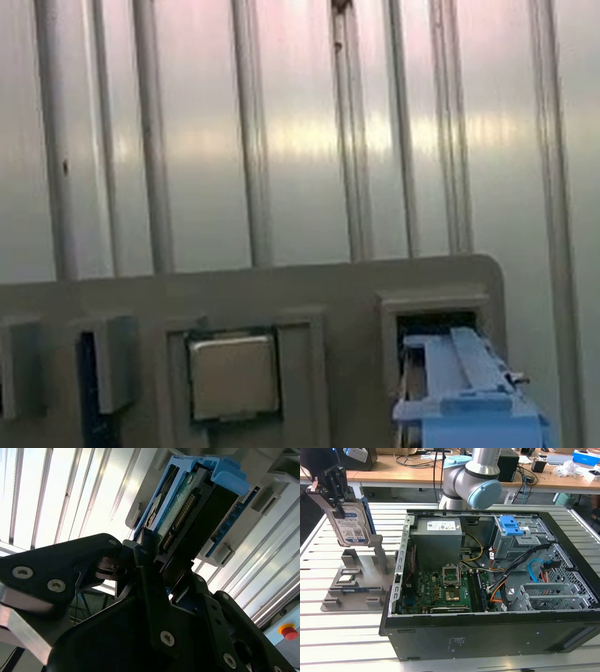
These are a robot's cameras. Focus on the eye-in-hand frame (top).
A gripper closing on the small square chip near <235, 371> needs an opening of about 32 mm.
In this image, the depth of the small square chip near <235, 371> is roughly 324 mm.
